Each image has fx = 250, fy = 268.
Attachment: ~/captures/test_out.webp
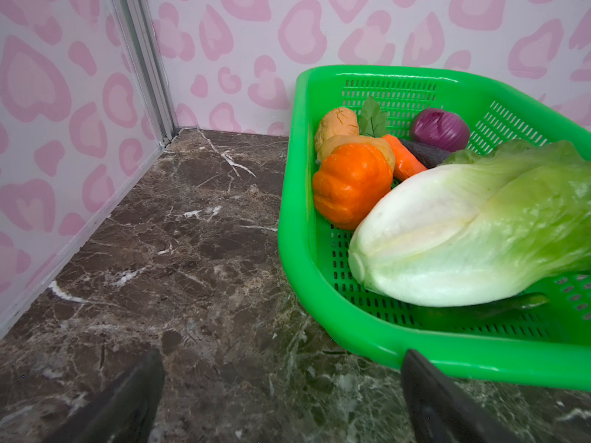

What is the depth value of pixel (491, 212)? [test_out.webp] 15.5 cm.
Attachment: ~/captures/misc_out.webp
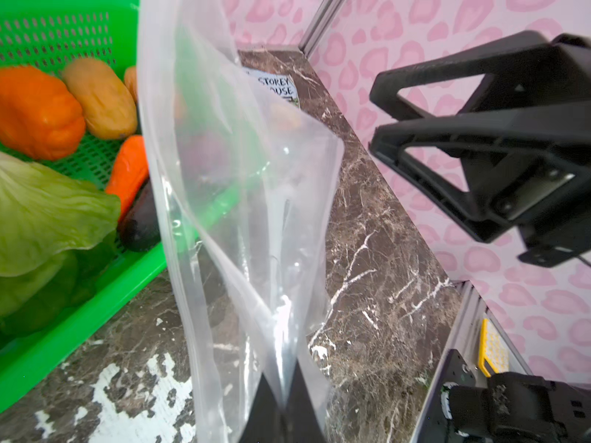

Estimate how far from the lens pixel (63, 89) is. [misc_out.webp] 22.3 cm.
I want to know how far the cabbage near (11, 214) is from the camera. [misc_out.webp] 15.3 cm.
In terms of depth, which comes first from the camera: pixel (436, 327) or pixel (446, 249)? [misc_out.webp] Pixel (436, 327).
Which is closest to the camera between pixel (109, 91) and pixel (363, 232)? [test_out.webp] Pixel (363, 232).
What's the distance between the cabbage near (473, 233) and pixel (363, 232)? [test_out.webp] 6.2 cm.
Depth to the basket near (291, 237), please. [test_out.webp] 14.5 cm.
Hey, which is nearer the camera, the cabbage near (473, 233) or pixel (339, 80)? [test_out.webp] The cabbage near (473, 233).
